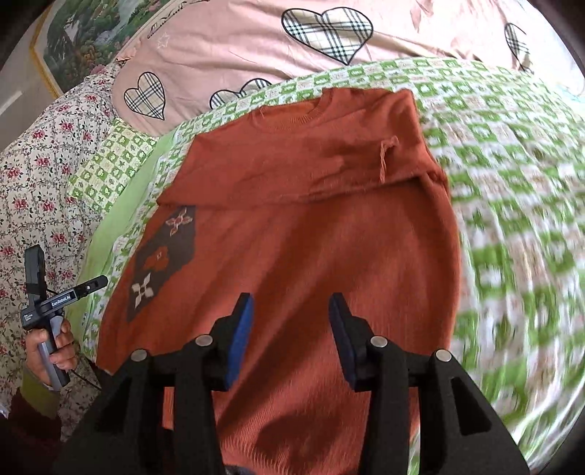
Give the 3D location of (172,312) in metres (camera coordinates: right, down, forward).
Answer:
(-0.143, 0.088, 0.235)

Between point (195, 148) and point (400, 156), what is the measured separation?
1.409ft

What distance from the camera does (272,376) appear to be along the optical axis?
0.151 metres

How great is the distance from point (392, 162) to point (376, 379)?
0.717 ft

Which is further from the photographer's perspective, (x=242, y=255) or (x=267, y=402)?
(x=242, y=255)

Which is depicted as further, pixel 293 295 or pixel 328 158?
pixel 328 158

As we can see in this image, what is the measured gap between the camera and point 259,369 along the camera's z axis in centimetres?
16.0

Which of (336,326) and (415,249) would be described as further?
(415,249)

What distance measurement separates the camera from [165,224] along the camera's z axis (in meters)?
0.359

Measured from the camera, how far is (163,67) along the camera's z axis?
1.399 ft

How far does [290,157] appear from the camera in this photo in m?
0.311

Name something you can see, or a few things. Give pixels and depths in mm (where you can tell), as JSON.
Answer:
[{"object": "rust sweater", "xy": [311, 238], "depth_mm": 219}, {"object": "floral cover", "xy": [40, 164]}]

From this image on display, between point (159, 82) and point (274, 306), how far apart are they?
72.5 centimetres

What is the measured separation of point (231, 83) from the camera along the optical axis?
49.0 centimetres

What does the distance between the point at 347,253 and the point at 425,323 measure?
88mm

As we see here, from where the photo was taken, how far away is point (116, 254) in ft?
1.270

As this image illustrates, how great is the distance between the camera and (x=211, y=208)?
12.88 inches

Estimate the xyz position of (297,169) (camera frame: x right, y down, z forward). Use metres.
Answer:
(0.010, -0.094, 0.287)
